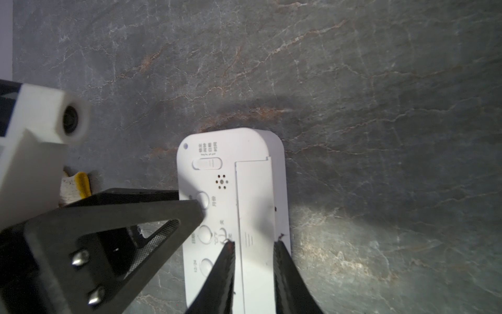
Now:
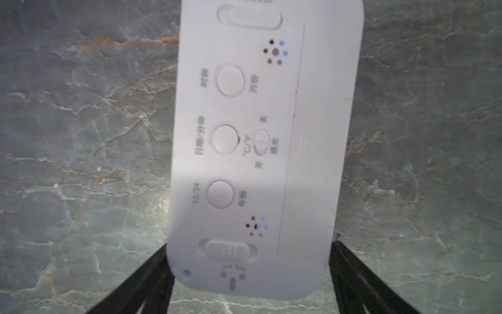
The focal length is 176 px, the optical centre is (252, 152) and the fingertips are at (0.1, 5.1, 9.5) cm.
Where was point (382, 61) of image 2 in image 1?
[331, 147]
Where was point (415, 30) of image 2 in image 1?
[360, 118]
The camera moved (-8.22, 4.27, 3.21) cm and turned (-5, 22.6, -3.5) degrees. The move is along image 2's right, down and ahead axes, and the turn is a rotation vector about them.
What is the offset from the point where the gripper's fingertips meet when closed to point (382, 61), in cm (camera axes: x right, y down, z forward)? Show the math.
Match in image 1: (331, 147)
Lens distortion: small
With the camera's turn undone = (331, 147) rotated by (5, -22.6, 3.5) degrees = (258, 135)
Shift in x = 258 - 382 = -124 px
Pixels from centre = 258 - 252 = 6 px
Depth = (focal length · move right - pixels from centre · move ahead) / shift = (176 · (-8.22) - 6 · 3.21) / (-124) = (-1446.72 - 19.26) / (-124) = -1465.98 / (-124) = 11.8 cm
Right of the camera ≈ 8.7 cm
Down from the camera ≈ -5.7 cm
From the fingertips = (right, down, depth) - fingertips = (8.7, -5.7, 11.8) - (0.1, 5.1, 9.5) = (8.6, -10.8, 2.3) cm
Would closing now pinch that exact spot? no
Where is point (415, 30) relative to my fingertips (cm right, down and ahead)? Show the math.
Match in image 1: (360, 118)
Lens distortion: small
With the camera's turn undone = (360, 118) rotated by (5, -22.6, 3.5) degrees = (283, 112)
Shift in x = 283 - 415 = -132 px
Pixels from centre = 283 - 252 = 31 px
Depth = (focal length · move right - pixels from centre · move ahead) / shift = (176 · (-8.22) - 31 · 3.21) / (-132) = (-1446.72 - 99.51) / (-132) = -1546.23 / (-132) = 11.7 cm
Right of the camera ≈ 10.9 cm
Down from the camera ≈ -7.6 cm
From the fingertips = (right, down, depth) - fingertips = (10.9, -7.6, 11.7) - (0.1, 5.1, 9.5) = (10.8, -12.7, 2.2) cm
Would closing now pinch that exact spot? no
